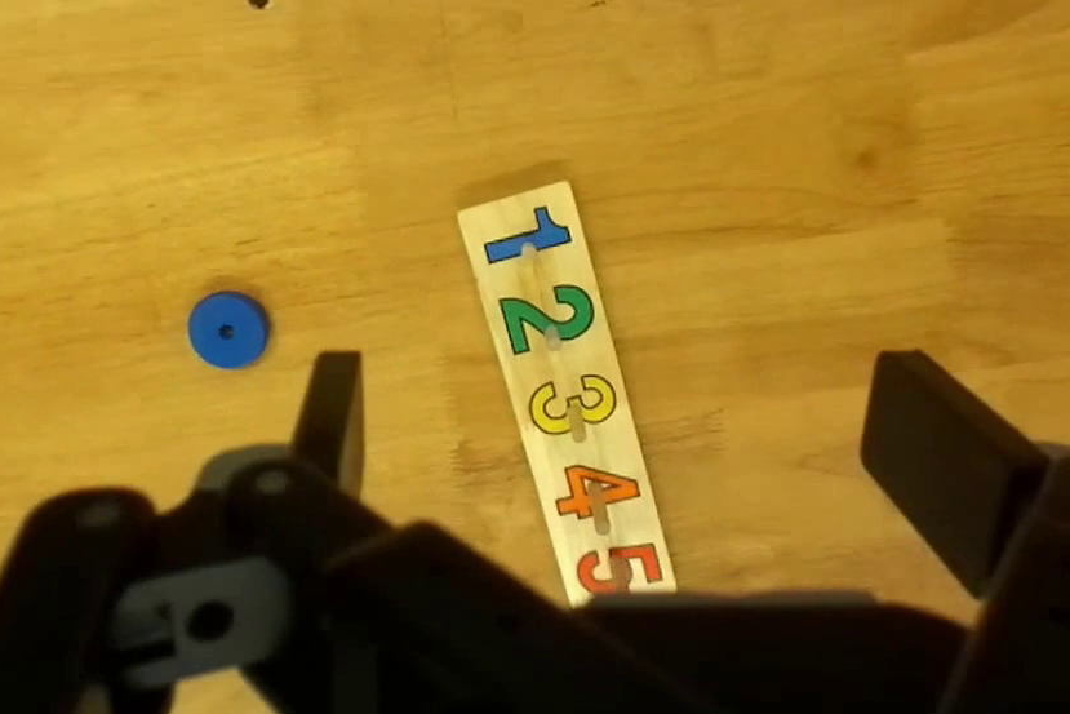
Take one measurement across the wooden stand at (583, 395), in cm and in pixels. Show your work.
Actual span ≈ 5.4 cm
Opposite edges: (515, 415), (625, 383)
Span in pixels = √((625 − 515)² + (415 − 383)²) = 115 px
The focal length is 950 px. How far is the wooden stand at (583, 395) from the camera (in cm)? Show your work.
Depth = focal length × actual span / span in pixels = 950 × 5.4 / 115 = 44.6 cm
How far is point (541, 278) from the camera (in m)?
0.439
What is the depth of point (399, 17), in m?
0.419
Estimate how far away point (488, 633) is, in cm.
8.2
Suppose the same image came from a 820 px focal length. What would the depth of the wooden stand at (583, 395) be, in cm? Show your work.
Depth = focal length × actual span / span in pixels = 820 × 5.4 / 115 = 38.5 cm
